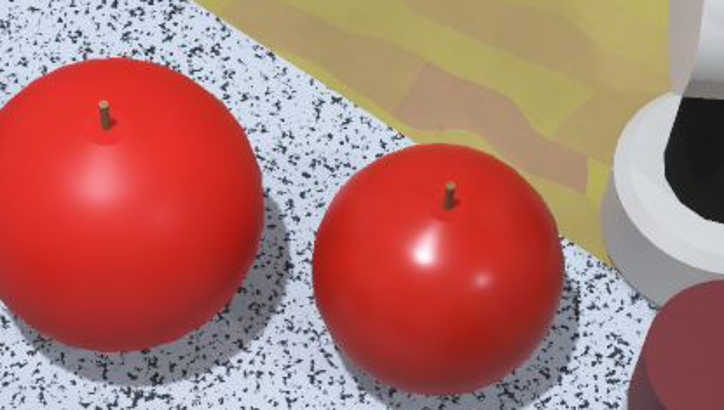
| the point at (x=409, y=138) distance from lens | 59.1 cm |
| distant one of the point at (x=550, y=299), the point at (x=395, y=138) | the point at (x=395, y=138) |
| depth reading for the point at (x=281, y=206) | 57.4 cm |
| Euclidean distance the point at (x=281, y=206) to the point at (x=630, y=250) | 10.8 cm |
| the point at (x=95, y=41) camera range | 60.6 cm |
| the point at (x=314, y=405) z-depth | 53.8 cm |
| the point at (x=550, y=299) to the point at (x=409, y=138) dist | 10.3 cm |
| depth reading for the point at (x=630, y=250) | 54.9 cm |
